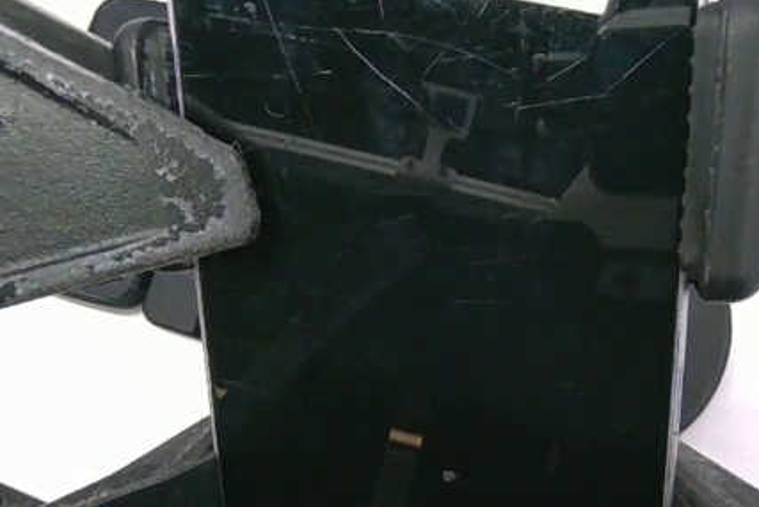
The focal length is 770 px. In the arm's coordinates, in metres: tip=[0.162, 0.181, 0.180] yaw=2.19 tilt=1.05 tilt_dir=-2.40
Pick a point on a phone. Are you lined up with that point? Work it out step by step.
Phone: pixel (441, 68)
Where the gripper would land if lowered straight down: (436, 443)
Gap right in the image ~ 0.013 m
Gap up in the image ~ 0.045 m
Image right, in the arm's axes = (cos(yaw), sin(yaw)) = (cos(2.19), sin(2.19)) = (-0.580, 0.814)
Image up, in the arm's axes = (-sin(yaw), cos(yaw)) = (-0.814, -0.580)
Move = gap right * image right + gap up * image up = 0.013 * (-0.580, 0.814) + 0.045 * (-0.814, -0.580) = (-0.044, -0.016) m
Goal = tip + move = (0.162, 0.181) + (-0.044, -0.016) = (0.118, 0.165) m
Length of the move = sqrt((-0.044)**2 + (-0.016)**2) = 0.047 m
Lined up (within 0.02 m)? 0.047 >= 0.02, so no
